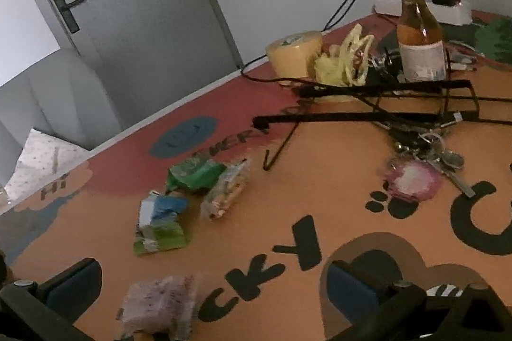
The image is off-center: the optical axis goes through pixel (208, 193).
In the camera's frame, with x right, y down, z forward, what is the (x, y, z) position of the green packet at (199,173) in cm?
Answer:
(-0.9, -0.3, 31.1)
What is the 3D position of the tape roll relative to the camera, given as x, y, z in cm with axes x right, y down, z forward?
Answer:
(10.3, -15.4, 42.3)
Locate the bottle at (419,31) in 3D relative to the camera. Output x, y, z in cm, where the axes are x right, y down, z forward.
Answer:
(20.9, -14.6, 29.1)
